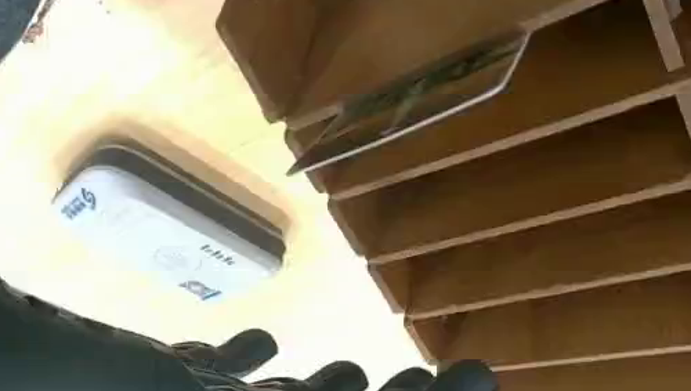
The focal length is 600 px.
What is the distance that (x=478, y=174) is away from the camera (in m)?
0.197

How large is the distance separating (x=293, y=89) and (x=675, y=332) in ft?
0.470

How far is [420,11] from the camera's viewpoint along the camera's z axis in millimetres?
182

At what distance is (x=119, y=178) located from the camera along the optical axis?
32.2 cm

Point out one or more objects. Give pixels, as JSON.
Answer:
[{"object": "protruding card", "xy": [405, 102]}]

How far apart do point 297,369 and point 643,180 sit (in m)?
0.493

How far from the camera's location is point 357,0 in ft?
0.697

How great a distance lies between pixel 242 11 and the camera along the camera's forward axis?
184 mm

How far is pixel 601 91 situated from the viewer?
0.509 ft

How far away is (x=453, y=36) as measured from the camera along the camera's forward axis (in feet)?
0.537

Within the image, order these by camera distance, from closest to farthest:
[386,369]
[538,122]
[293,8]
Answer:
[538,122]
[293,8]
[386,369]

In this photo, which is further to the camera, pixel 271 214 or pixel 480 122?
pixel 271 214

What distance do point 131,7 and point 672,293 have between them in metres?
0.237

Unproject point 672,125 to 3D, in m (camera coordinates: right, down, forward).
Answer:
(0.091, -0.020, 0.167)

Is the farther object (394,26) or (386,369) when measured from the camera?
(386,369)

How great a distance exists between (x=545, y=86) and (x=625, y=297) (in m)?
0.082

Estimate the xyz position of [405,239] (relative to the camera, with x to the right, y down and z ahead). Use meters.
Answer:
(0.020, 0.015, 0.198)

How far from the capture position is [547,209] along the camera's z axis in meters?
0.173
